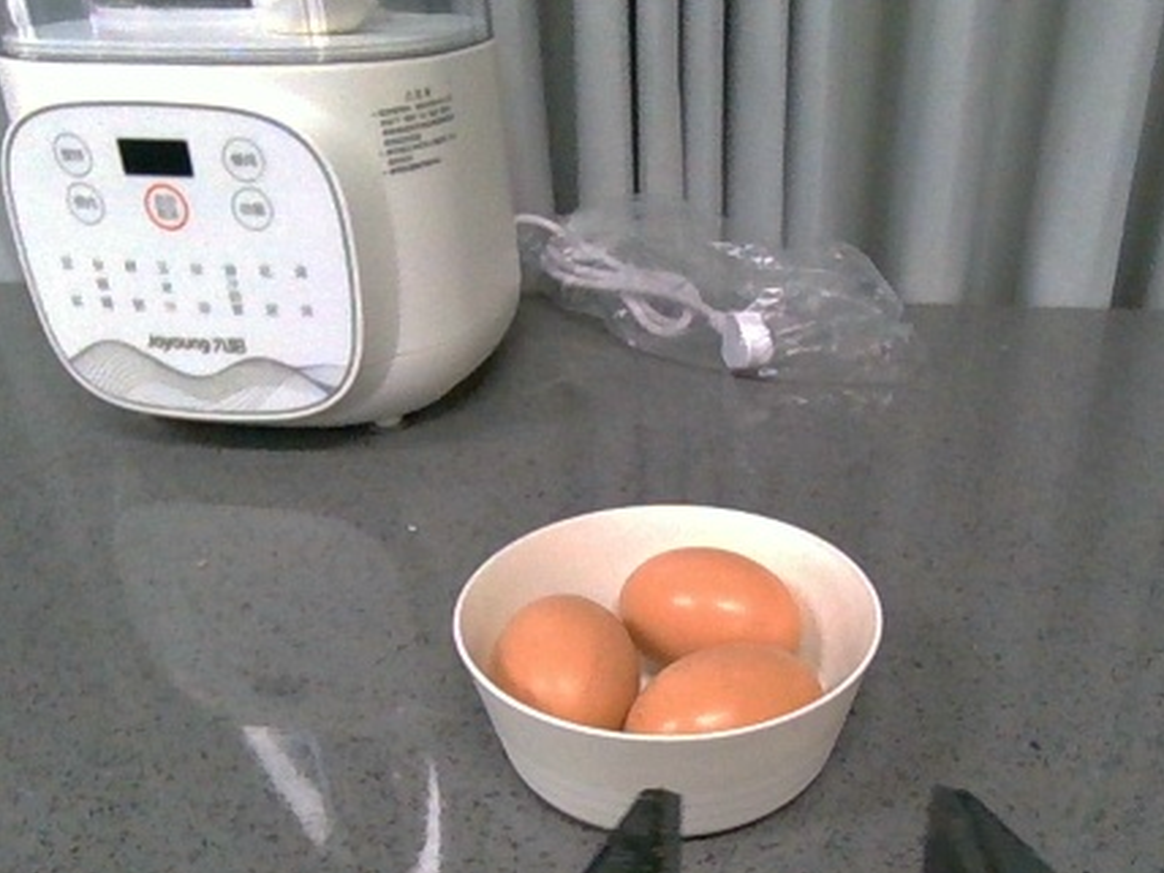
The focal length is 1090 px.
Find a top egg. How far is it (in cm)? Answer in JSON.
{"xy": [700, 596], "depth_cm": 32.6}
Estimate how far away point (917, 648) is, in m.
0.371
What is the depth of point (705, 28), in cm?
63.6
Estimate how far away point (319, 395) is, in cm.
47.4
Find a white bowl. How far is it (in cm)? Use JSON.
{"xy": [730, 779], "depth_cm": 27.1}
